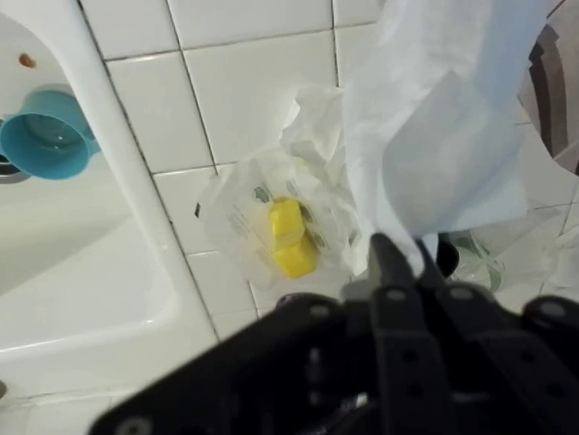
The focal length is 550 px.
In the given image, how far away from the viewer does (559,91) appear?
33.0 cm

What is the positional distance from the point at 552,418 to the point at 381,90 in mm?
120

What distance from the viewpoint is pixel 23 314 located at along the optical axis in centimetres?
71.9

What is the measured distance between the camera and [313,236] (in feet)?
1.79

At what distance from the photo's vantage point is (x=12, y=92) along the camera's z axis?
0.66 metres

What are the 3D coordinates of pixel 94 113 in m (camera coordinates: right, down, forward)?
(-0.152, -0.081, 0.433)

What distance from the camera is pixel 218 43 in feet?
1.30

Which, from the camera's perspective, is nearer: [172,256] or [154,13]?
[154,13]

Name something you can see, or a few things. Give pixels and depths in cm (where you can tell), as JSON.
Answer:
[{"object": "white sink", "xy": [133, 240]}, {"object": "tissue", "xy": [447, 142], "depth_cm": 16.4}, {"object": "blue cup", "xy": [46, 136], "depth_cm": 66.8}]

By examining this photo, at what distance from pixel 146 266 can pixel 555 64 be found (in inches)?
21.16

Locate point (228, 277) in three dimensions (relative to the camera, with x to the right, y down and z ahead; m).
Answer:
(-0.066, 0.065, 0.597)

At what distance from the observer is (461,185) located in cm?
16.4

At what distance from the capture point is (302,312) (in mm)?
118

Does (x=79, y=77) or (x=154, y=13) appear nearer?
(x=154, y=13)

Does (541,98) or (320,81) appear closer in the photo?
(541,98)

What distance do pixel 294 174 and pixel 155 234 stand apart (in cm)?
15.7

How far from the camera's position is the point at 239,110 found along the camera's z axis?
440 millimetres

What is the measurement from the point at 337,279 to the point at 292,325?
19.55 inches
